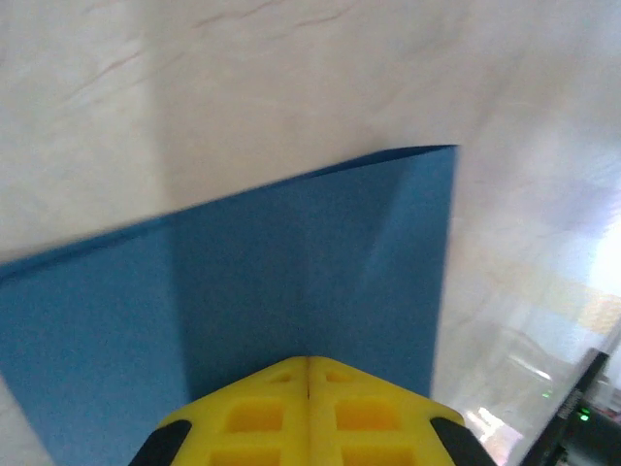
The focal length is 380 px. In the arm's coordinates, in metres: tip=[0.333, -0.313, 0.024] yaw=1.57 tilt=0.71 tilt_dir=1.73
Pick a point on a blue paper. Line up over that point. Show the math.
Blue paper: at (130, 322)
Where the gripper would land: (298, 371)
Error right in the image ~ -0.036 m
Error up in the image ~ 0.029 m
Image right, in the arm's axes = (cos(yaw), sin(yaw)) = (cos(1.57), sin(1.57)) = (0.001, 1.000)
Image up, in the arm's axes = (-sin(yaw), cos(yaw)) = (-1.000, 0.001)
Move = error right * image right + error up * image up = -0.036 * (0.001, 1.000) + 0.029 * (-1.000, 0.001) = (-0.029, -0.036) m
Goal = tip + move = (0.333, -0.313) + (-0.029, -0.036) = (0.304, -0.349) m
Distance to move = sqrt((-0.029)**2 + (-0.036)**2) = 0.046 m
Lined up already (within 0.02 m)? 0.046 >= 0.02, so no
